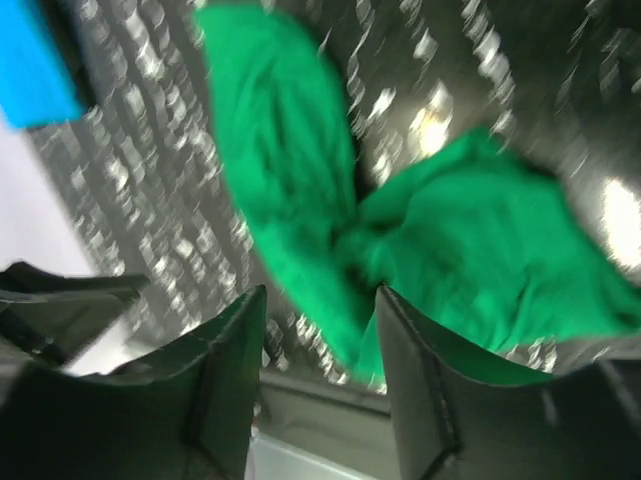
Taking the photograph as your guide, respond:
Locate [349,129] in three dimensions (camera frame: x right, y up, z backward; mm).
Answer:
(19, 89, -303)

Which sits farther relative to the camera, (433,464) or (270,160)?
(270,160)

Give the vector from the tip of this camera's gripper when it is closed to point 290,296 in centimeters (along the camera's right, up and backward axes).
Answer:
(-3.5, -3.8, -28.3)

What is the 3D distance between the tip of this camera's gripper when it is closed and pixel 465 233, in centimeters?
15.3

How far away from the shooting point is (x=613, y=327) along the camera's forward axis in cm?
24.1

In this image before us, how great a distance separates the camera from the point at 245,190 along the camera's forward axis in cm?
38.3

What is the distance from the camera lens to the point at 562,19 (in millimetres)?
210

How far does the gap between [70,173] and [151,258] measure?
0.643ft

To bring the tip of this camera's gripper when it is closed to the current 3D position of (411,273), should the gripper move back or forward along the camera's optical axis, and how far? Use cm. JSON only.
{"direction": "forward", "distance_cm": 11.4}

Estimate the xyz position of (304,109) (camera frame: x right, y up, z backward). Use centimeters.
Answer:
(-1.5, 10.6, -30.7)

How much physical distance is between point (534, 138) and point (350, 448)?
43.1 centimetres

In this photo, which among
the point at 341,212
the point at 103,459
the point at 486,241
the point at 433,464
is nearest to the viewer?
the point at 103,459

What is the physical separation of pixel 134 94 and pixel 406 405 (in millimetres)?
461

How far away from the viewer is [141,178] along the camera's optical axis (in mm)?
502

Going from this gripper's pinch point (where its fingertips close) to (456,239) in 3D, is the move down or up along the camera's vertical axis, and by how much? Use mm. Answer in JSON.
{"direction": "up", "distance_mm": 23}

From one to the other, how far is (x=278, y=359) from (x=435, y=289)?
0.30 metres

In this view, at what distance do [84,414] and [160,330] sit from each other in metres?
0.70

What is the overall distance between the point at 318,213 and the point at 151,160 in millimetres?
267

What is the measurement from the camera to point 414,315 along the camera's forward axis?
112mm

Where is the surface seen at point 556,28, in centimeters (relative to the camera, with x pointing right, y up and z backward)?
(12.7, 11.8, -21.2)

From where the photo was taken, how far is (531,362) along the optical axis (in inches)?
12.13

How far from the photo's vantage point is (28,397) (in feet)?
0.12

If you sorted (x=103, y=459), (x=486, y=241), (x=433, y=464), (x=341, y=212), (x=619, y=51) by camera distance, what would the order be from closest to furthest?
1. (x=103, y=459)
2. (x=433, y=464)
3. (x=619, y=51)
4. (x=486, y=241)
5. (x=341, y=212)

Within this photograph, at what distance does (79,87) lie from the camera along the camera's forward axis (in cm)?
48.0

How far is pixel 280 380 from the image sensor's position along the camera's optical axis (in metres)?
0.53

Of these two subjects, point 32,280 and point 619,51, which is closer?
point 619,51
